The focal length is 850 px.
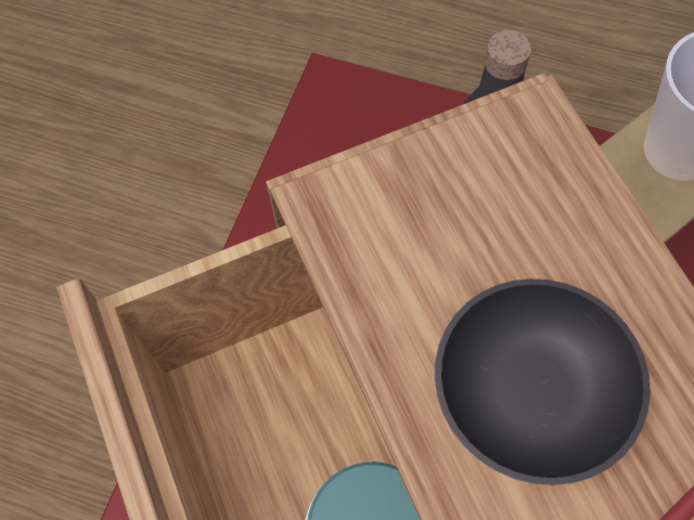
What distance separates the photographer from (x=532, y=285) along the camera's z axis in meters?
0.39

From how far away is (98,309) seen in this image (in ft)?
1.49

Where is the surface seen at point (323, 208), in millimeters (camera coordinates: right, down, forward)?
(-12, -27, 436)

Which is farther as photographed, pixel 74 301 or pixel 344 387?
pixel 344 387

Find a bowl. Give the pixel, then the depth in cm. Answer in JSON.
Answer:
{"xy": [542, 381], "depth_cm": 39.0}

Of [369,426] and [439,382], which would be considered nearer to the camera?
[439,382]

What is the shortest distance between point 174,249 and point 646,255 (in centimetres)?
139.4

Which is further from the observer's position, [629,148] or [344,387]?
[629,148]

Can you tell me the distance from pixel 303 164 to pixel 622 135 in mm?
307

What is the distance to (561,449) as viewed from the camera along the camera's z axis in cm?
37.5

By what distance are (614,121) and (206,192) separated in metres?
0.88

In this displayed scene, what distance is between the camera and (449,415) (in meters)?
0.36

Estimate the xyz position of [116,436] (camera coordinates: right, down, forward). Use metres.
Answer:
(-0.108, 0.083, 0.398)

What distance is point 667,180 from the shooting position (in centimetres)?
63.4

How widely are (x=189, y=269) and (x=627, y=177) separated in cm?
35.1

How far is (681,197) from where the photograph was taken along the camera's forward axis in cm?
62.8

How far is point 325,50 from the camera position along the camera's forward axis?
1.92 m

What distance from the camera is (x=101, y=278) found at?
1699 millimetres
